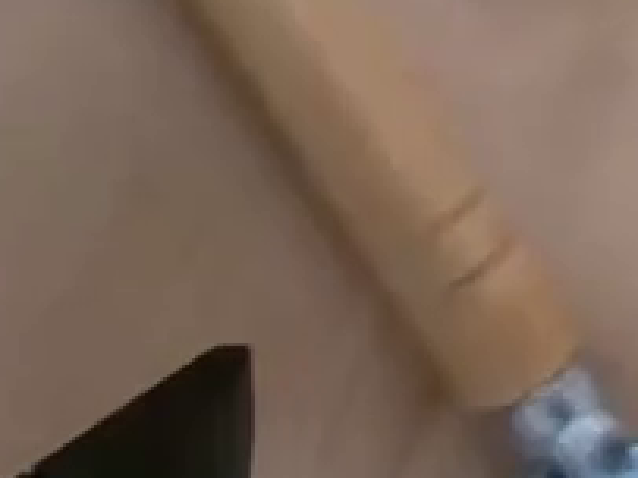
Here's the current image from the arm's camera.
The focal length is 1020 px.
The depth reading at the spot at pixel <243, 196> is 0.13 m.
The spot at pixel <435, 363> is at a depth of 0.13 m.
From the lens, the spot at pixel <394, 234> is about 0.12 m away.
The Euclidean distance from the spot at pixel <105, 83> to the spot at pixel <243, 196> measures 0.02 m.
